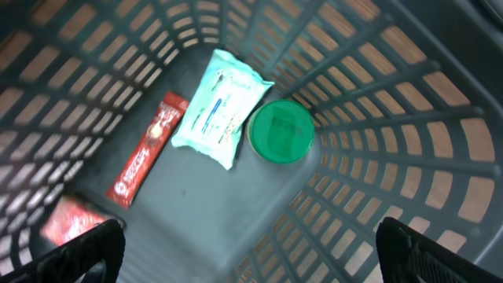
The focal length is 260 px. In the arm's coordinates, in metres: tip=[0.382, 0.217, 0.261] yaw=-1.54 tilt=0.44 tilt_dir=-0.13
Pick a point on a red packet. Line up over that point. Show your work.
Red packet: at (171, 109)
Going straight down, the gripper lands at: (237, 163)
Offset right in the image: about -0.084 m
Offset up in the image: about 0.069 m
Image right, in the arm's axes = (cos(yaw), sin(yaw)) = (cos(-1.54), sin(-1.54)) = (0.031, -1.000)
Image up, in the arm's axes = (-sin(yaw), cos(yaw)) = (1.000, 0.031)
Move = offset right * image right + offset up * image up = -0.084 * (0.031, -1.000) + 0.069 * (1.000, 0.031) = (0.066, 0.086) m
New position = tip + move = (0.382, 0.217) + (0.066, 0.086) = (0.448, 0.303) m
Distance to move = sqrt(0.066^2 + 0.086^2) = 0.108 m
Lined up before moving (within 0.02 m)? 0.108 >= 0.02, so no
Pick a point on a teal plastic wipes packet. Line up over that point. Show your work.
Teal plastic wipes packet: at (233, 87)
Going straight down, the gripper lands at: (237, 163)
Offset right in the image: about -0.007 m
Offset up in the image: about 0.094 m
Image right, in the arm's axes = (cos(yaw), sin(yaw)) = (cos(-1.54), sin(-1.54)) = (0.031, -1.000)
Image up, in the arm's axes = (-sin(yaw), cos(yaw)) = (1.000, 0.031)
Move = offset right * image right + offset up * image up = -0.007 * (0.031, -1.000) + 0.094 * (1.000, 0.031) = (0.094, 0.010) m
New position = tip + move = (0.382, 0.217) + (0.094, 0.010) = (0.476, 0.227) m
Distance to move = sqrt(0.094^2 + 0.010^2) = 0.095 m
Lined up before moving (within 0.02 m)? 0.095 >= 0.02, so no
